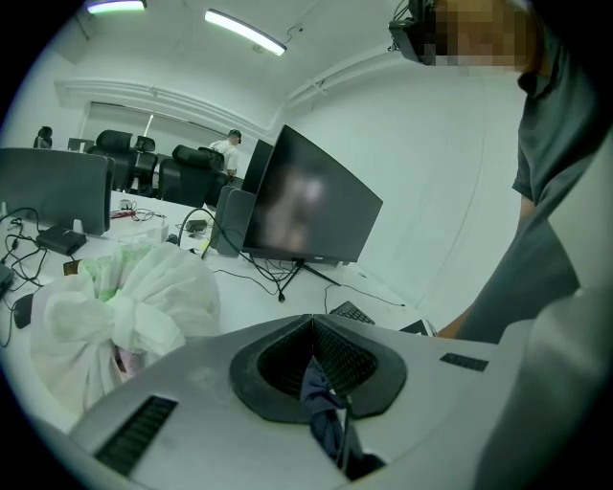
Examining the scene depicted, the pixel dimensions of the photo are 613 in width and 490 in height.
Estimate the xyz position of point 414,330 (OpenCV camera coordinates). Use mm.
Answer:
(150, 123, 161)

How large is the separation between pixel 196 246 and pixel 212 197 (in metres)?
1.161

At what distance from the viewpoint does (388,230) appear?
40.61 inches

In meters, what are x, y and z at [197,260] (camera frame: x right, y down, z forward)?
(-0.205, 0.030, 0.228)

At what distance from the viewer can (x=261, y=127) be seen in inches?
89.54

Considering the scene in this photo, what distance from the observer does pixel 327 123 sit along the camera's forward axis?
5.892 ft

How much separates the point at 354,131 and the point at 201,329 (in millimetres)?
2015

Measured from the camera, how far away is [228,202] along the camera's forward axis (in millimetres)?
422

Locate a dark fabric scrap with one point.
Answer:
(324, 394)

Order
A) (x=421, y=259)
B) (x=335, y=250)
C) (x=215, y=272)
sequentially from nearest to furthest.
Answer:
(x=215, y=272) → (x=335, y=250) → (x=421, y=259)

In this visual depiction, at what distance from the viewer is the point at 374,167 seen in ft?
3.891

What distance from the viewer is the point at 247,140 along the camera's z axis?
2.588 metres

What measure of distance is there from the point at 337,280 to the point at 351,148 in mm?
1473

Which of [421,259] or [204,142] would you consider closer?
[421,259]

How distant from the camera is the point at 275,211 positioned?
1.317 ft

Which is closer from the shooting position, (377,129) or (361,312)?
(361,312)

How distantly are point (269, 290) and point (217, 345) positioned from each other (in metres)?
0.411

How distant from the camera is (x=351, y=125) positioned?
4.703 ft
